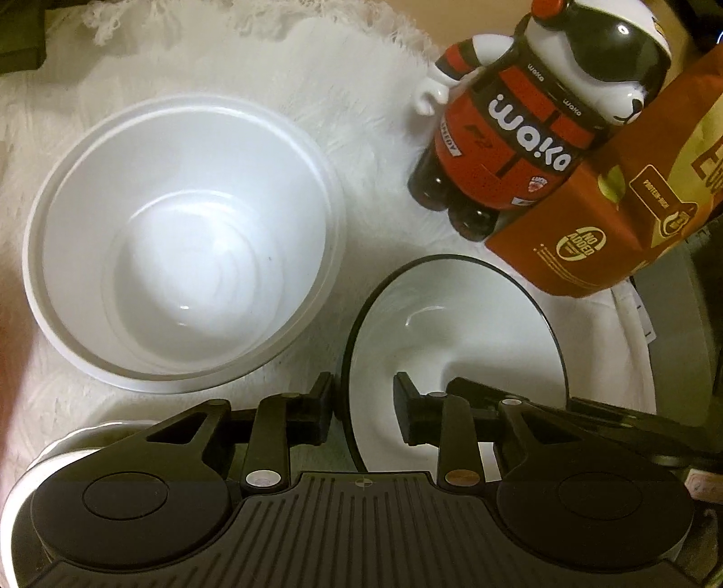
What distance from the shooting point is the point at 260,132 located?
0.500 feet

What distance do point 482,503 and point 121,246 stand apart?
0.731 feet

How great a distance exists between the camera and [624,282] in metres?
0.34

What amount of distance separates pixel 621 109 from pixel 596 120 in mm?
21

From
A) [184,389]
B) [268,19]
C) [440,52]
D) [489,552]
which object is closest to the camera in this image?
[489,552]

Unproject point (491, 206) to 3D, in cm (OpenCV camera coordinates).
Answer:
(9.7, -6.7, 23.4)

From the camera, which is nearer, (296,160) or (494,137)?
(296,160)

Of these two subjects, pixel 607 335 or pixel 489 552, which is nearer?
pixel 489 552

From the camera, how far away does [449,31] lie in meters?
0.20

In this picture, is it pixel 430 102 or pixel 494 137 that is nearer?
pixel 494 137

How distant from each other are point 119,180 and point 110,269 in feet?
0.18

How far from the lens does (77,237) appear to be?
12.2cm

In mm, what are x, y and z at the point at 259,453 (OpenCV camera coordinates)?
(-23, 35, 68)

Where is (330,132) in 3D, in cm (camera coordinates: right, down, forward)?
(-2.3, -12.4, 23.4)

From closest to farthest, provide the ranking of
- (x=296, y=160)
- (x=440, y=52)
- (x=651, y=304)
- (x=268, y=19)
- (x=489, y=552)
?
(x=489, y=552) < (x=296, y=160) < (x=268, y=19) < (x=440, y=52) < (x=651, y=304)

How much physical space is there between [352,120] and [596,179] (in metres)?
0.19

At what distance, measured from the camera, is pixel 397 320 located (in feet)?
0.60

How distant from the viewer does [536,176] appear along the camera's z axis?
7.47 inches

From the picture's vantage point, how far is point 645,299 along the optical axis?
1.048 feet

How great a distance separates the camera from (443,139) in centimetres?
22.1

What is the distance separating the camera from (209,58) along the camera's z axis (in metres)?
0.19

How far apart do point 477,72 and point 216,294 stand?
8.65 inches
